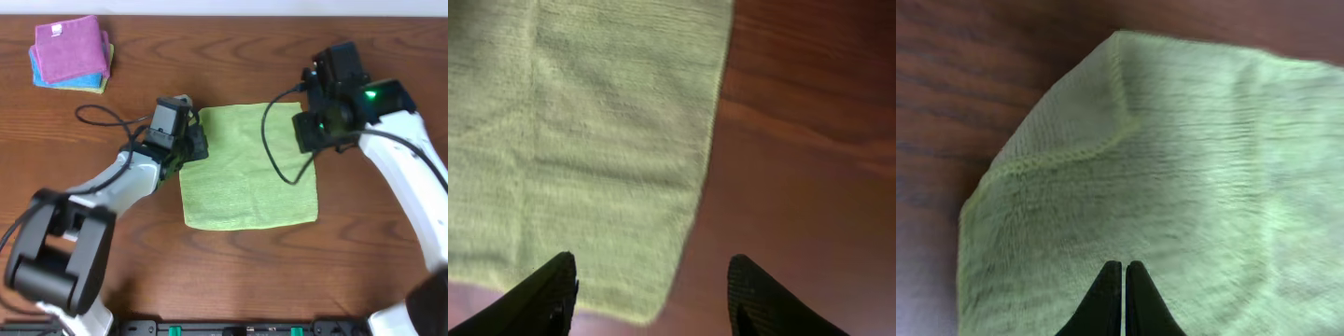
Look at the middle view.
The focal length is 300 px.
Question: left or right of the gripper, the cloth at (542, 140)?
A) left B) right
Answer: A) left

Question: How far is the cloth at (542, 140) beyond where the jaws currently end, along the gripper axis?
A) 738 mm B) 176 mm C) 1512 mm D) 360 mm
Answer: B) 176 mm

